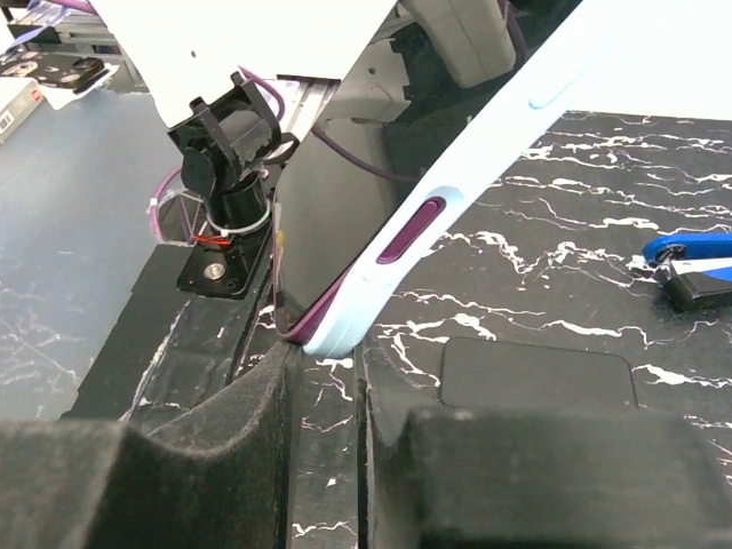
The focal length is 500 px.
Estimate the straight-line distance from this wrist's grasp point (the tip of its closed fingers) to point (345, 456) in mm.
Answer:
241

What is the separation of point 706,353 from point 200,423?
0.453 meters

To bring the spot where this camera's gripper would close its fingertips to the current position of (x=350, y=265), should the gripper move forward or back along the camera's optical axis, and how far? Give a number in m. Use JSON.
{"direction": "back", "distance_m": 0.046}

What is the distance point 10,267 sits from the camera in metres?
0.497

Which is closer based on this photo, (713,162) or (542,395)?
(542,395)

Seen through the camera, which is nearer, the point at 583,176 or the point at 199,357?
the point at 199,357

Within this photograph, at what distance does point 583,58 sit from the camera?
7.5 centimetres

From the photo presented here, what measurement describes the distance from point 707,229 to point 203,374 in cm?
50.2

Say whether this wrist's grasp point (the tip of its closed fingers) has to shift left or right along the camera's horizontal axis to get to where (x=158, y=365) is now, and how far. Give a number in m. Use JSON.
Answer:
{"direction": "left", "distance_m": 0.166}

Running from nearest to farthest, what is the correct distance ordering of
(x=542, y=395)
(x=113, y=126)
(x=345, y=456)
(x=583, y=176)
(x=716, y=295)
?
(x=345, y=456) → (x=542, y=395) → (x=716, y=295) → (x=583, y=176) → (x=113, y=126)

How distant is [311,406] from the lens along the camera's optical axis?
0.387m

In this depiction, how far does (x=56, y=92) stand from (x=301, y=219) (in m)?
0.750

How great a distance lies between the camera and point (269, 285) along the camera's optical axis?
18.67 inches

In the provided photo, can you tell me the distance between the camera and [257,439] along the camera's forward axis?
8.7cm

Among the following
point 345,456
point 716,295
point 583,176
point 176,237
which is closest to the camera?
point 345,456

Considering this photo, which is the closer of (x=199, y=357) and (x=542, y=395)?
(x=542, y=395)

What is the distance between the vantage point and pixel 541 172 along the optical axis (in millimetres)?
565

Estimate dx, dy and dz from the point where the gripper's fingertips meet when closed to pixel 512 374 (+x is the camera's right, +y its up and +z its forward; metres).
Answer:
(0.128, -0.061, 0.248)

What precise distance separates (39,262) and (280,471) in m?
0.504

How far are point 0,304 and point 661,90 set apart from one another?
2.596 feet

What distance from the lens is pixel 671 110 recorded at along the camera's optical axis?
0.635m

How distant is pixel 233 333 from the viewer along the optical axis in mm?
438

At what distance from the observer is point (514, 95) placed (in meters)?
0.079

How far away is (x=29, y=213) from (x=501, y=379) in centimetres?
53.7

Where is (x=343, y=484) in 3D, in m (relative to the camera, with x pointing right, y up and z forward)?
(-0.016, -0.148, 0.348)

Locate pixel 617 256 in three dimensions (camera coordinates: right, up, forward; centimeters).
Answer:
(24.1, 1.7, 48.0)

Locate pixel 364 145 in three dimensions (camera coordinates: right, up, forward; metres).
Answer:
(-0.001, 0.030, 0.118)
